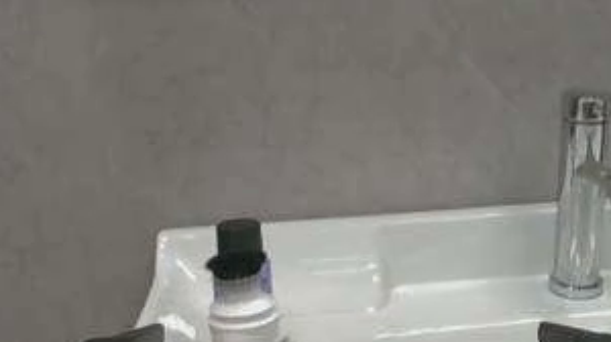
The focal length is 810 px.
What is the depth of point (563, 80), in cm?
78.8
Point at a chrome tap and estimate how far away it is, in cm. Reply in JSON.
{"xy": [585, 184], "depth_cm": 71.5}
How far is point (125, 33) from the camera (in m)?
0.749
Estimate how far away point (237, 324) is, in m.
0.425
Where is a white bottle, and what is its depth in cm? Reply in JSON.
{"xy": [241, 318], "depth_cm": 42.5}
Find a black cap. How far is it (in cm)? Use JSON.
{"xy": [237, 235], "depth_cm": 57.7}
